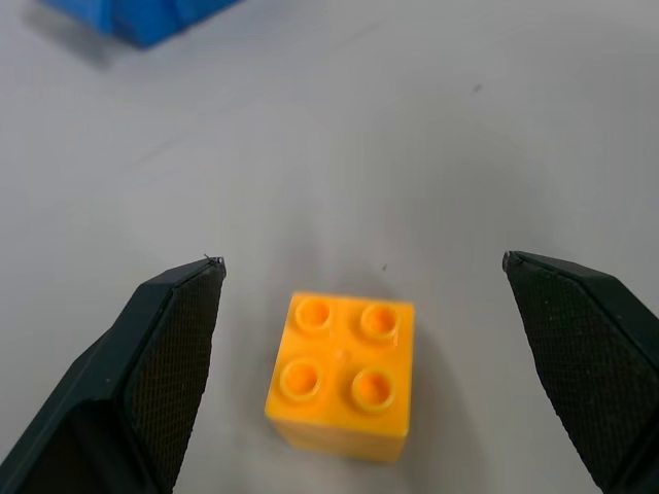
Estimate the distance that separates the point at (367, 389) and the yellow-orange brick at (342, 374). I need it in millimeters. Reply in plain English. Close to 7mm.
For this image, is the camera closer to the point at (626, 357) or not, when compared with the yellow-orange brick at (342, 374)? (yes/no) yes
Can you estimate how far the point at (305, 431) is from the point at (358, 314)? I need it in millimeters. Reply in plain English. Close to 35mm.
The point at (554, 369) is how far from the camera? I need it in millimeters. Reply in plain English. 79mm, roughly.
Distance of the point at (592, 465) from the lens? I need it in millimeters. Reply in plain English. I'd say 69mm.
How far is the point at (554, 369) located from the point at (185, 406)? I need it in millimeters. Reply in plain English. About 71mm, straight-line.
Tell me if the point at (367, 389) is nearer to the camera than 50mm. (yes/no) no
